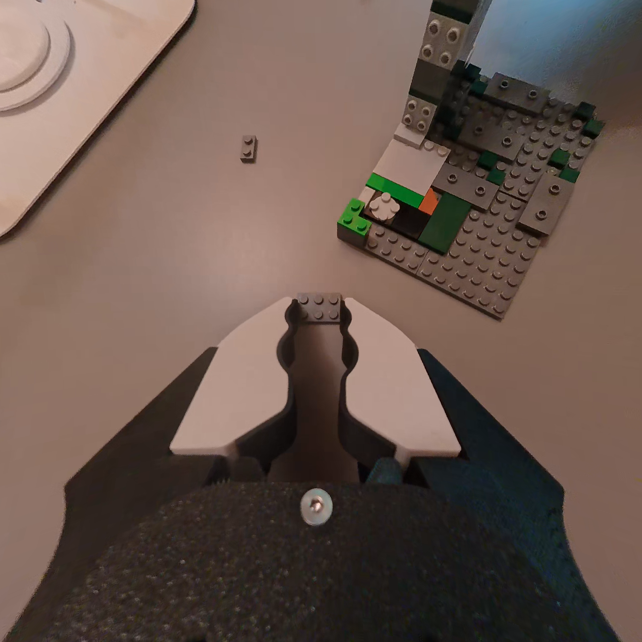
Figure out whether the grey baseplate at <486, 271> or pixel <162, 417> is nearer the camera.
pixel <162, 417>
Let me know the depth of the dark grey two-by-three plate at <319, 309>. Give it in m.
0.147 meters
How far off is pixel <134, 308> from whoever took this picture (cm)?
15.4 centimeters
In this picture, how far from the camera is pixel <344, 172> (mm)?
160 millimeters
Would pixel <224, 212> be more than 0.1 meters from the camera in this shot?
yes
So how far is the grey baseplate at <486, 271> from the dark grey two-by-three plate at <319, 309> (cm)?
9.1 centimeters
